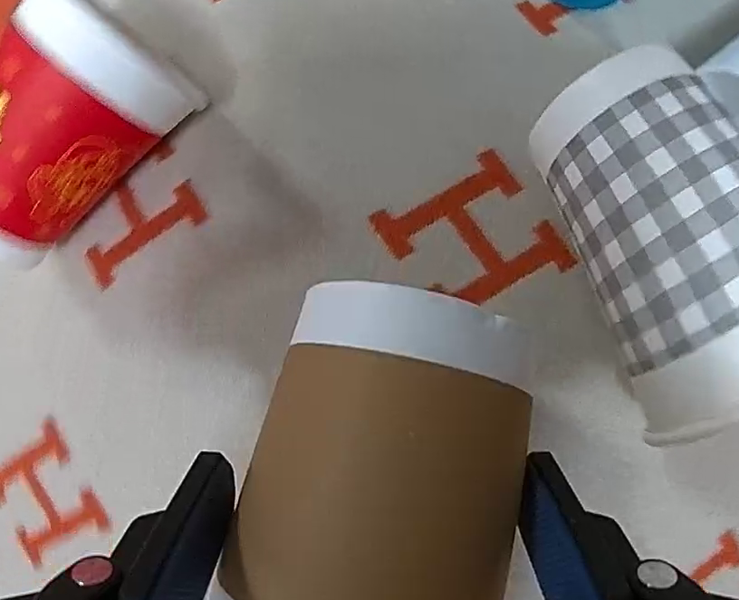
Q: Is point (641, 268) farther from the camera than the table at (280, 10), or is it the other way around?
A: the table at (280, 10)
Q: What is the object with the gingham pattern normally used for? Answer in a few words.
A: Holding drinks
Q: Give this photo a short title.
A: Paper cups on a patterned cloth
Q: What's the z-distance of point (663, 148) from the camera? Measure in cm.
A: 10.7 centimetres
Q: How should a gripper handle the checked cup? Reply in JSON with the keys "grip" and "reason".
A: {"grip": "gentle, around the sides", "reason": "a paper cup can be crushed easily"}
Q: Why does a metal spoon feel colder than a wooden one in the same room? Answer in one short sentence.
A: Metal conducts heat away from your hand faster than wood does.
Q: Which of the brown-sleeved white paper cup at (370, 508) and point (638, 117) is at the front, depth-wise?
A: the brown-sleeved white paper cup at (370, 508)
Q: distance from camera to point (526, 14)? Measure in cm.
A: 17.2 centimetres
